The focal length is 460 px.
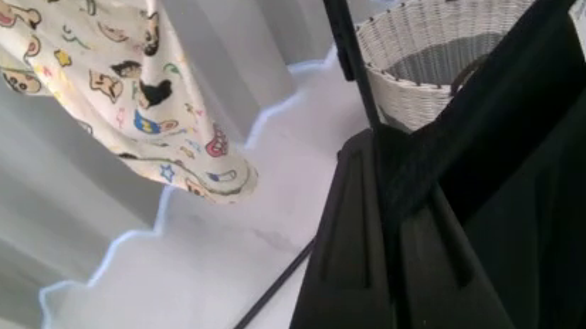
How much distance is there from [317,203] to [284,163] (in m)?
0.173

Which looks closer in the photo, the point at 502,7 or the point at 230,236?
the point at 502,7

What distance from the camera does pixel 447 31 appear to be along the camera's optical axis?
1017 mm

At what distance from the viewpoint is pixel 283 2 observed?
128.5 centimetres

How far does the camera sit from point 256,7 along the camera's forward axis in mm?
1204

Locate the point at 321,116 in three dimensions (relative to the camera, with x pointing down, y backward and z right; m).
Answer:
(-0.146, -1.418, 0.089)

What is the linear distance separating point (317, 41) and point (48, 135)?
0.801 meters

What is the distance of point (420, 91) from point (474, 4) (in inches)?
12.52

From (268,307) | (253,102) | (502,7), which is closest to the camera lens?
(502,7)

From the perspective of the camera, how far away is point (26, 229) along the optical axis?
44.31 inches

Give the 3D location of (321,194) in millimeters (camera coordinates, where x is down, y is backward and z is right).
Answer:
(85, -1270, 80)

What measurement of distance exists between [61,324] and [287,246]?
2.038 feet

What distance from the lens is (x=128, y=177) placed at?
1.226 m

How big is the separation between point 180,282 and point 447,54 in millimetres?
890

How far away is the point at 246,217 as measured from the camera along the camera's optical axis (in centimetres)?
129.1

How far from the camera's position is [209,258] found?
1.253 meters

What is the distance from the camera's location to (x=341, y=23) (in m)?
0.773

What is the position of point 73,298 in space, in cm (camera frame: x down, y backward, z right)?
(35.9, -128.4, -58.4)

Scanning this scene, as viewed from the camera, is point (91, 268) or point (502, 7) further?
point (91, 268)

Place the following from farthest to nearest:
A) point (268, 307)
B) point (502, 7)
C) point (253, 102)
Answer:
1. point (253, 102)
2. point (268, 307)
3. point (502, 7)

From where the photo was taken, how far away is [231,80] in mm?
1282

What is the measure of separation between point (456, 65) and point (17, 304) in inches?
47.96
